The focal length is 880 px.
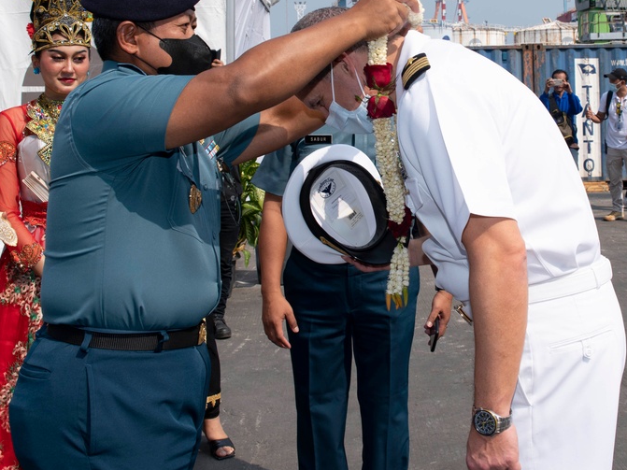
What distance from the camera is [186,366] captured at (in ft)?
6.93

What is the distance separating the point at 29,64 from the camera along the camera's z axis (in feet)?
23.0

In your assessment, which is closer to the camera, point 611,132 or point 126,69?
point 126,69

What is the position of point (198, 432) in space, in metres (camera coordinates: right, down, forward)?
(-0.29, 0.49, 2.19)

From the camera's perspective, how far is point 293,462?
14.4 feet

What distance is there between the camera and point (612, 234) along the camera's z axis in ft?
35.7

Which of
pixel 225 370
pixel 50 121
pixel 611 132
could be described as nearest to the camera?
pixel 50 121

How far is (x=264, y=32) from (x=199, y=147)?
8.06 meters

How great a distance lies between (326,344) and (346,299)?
0.66ft

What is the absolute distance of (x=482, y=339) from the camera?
1.85 metres

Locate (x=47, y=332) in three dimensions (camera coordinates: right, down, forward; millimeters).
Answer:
(-656, 240, 2134)

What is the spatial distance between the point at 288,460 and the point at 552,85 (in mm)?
10087

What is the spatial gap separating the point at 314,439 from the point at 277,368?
2.45 meters

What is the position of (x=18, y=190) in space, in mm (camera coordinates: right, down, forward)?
(-1278, -194, 3727)

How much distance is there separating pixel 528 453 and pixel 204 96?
1073 millimetres

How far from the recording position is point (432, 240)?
223cm

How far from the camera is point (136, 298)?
2.00 metres

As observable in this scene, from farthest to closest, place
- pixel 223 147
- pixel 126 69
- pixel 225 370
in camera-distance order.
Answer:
pixel 225 370
pixel 223 147
pixel 126 69

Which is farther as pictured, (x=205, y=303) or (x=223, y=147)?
(x=223, y=147)

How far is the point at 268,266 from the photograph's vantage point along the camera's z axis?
3521 mm

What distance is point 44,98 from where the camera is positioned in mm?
3817

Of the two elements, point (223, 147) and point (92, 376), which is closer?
point (92, 376)

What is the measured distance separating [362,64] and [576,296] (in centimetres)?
73
